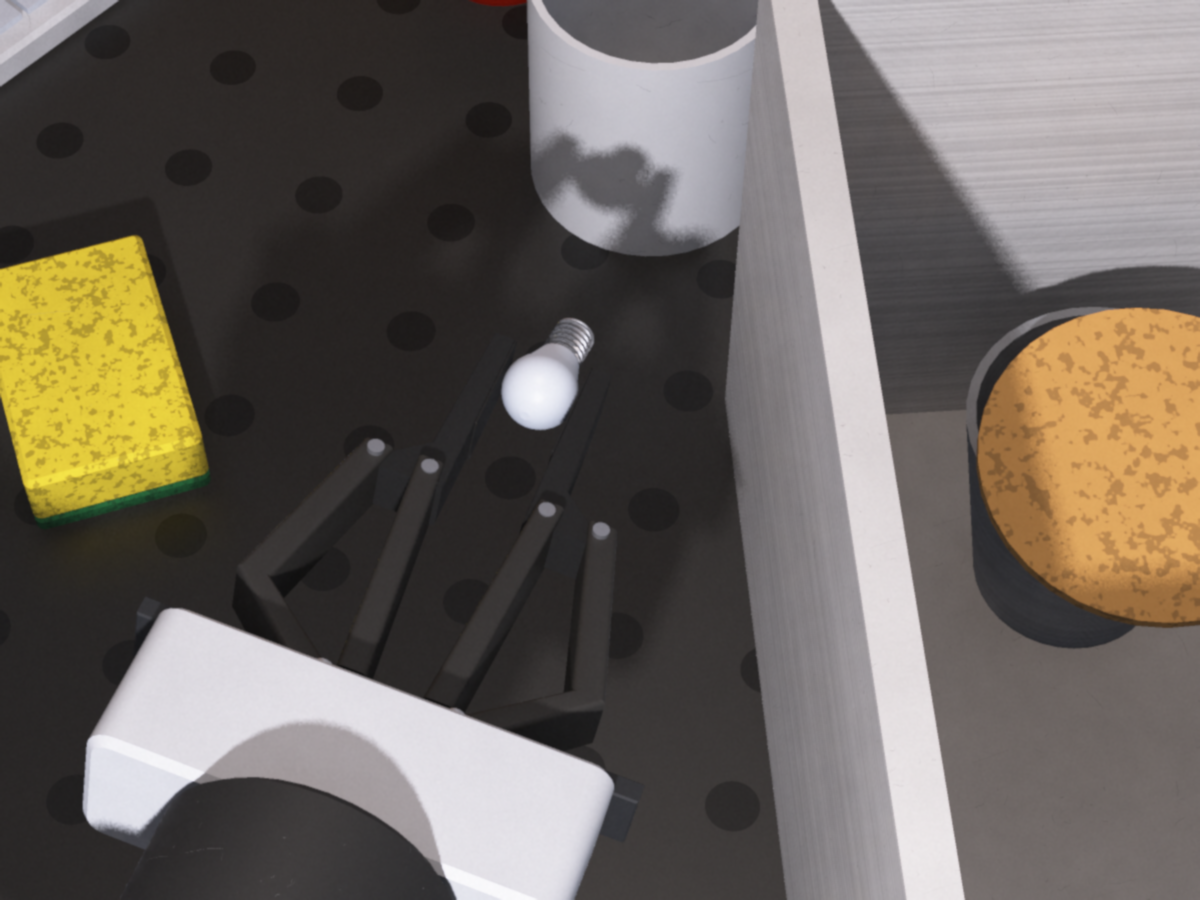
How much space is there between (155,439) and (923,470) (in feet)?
0.836

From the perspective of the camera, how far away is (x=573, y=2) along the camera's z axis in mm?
931

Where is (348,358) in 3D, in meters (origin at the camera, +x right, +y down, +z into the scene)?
(-0.087, -0.032, 0.910)

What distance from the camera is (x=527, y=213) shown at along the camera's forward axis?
946 millimetres

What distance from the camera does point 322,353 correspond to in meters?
0.911

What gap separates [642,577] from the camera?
0.863m

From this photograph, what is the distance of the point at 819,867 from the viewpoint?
715mm

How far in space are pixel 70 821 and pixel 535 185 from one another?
0.287 m

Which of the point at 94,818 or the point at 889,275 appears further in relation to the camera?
the point at 889,275

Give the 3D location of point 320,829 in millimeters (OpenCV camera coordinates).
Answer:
(-61, 83, 577)

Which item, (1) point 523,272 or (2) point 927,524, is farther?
(1) point 523,272

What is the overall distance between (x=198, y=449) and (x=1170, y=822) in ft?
1.090

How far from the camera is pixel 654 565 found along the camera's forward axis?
34.08 inches

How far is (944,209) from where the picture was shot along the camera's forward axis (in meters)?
0.803

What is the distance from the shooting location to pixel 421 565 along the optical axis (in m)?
0.865

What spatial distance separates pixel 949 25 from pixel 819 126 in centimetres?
7.3
